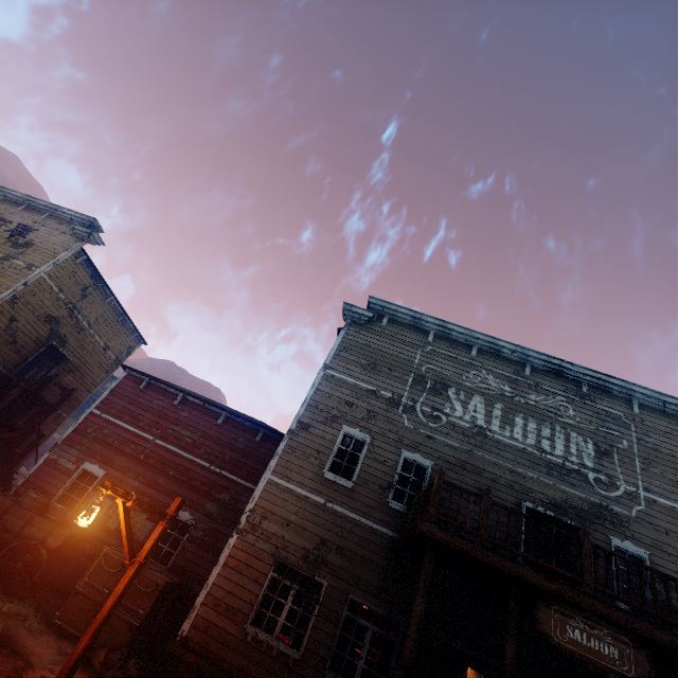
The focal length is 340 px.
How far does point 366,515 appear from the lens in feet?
31.0

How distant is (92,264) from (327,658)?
64.2 feet

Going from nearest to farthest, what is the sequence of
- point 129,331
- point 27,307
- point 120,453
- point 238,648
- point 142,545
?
point 238,648 → point 142,545 → point 120,453 → point 27,307 → point 129,331

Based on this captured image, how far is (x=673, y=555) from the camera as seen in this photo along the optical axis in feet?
30.4

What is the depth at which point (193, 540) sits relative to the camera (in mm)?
11320

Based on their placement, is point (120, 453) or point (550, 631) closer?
point (550, 631)

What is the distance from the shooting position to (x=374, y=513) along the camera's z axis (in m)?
9.48

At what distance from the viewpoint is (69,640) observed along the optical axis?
8047 millimetres

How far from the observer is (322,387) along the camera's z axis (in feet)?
38.7

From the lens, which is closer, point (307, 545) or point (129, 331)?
point (307, 545)

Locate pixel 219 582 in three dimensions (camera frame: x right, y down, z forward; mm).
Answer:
(-2939, 5995, 8359)

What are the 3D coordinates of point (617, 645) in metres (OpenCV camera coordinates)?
(4.53, 5.00, 5.52)

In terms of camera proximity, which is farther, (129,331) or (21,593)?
(129,331)

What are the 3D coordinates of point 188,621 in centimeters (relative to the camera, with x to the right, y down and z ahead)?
(-351, 656, 788)

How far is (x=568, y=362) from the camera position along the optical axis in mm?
12578

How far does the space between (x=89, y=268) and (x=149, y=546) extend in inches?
664

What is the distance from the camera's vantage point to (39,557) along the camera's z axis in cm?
928

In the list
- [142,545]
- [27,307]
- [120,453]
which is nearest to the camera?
[142,545]

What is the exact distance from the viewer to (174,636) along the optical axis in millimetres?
9961

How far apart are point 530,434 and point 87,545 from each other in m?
15.0

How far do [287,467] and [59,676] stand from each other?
5772 mm

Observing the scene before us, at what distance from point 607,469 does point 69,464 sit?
728 inches

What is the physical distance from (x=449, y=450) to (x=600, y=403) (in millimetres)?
6051
